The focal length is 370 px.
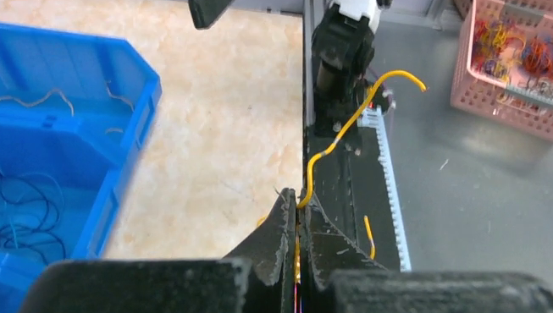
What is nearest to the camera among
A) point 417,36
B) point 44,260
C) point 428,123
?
point 44,260

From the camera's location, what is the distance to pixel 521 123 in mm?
596

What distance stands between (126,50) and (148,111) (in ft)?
0.28

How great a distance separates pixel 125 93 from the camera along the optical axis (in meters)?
0.54

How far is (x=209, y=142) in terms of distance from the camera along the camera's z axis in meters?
0.54

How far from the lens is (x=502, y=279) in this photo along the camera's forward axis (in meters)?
0.03

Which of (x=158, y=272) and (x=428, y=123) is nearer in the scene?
(x=158, y=272)

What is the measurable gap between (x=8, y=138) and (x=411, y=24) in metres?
0.75

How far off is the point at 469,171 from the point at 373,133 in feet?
0.53

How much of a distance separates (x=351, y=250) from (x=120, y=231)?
0.42 metres

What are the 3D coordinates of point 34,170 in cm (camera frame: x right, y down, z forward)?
(-28.5, 1.6, 44.5)

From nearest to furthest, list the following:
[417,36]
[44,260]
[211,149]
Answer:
[44,260]
[211,149]
[417,36]

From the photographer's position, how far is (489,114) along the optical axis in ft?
2.00

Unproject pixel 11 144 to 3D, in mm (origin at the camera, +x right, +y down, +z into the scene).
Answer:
(-287, -13, 411)

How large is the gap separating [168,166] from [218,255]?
5.77 inches

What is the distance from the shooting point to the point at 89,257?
1.242 ft

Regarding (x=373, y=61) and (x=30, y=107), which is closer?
(x=30, y=107)

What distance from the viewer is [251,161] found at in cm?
52.9

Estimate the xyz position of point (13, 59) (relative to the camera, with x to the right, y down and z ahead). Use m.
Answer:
(-0.359, -0.133, 0.514)

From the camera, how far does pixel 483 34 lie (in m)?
0.69

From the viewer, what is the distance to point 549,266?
0.46m

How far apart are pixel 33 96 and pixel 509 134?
2.511 ft

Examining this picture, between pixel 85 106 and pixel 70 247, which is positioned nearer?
pixel 70 247
